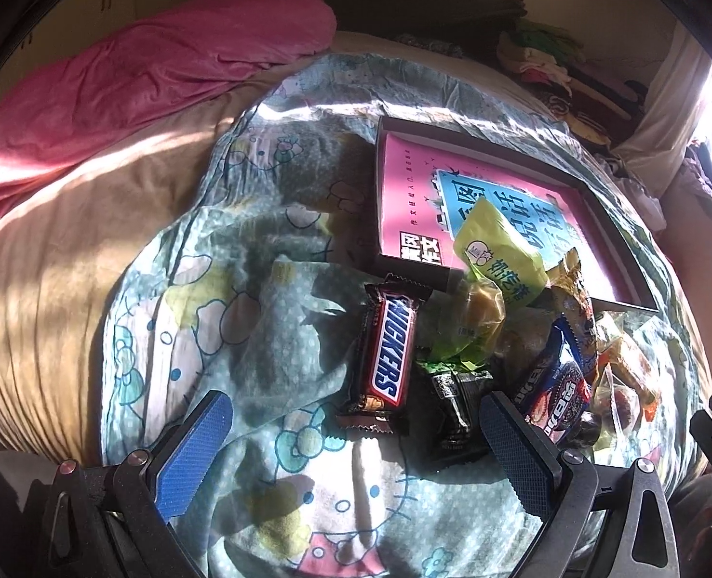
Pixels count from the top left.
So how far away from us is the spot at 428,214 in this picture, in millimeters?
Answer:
roughly 243 millimeters
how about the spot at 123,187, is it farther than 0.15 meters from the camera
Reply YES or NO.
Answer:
YES
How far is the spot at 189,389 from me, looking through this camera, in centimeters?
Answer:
roughly 14.0 centimeters
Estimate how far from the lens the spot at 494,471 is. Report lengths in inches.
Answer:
roughly 5.3 inches
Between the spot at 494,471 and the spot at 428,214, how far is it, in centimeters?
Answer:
roughly 20.1 centimeters
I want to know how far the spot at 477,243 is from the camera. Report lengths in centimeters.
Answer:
roughly 14.8 centimeters
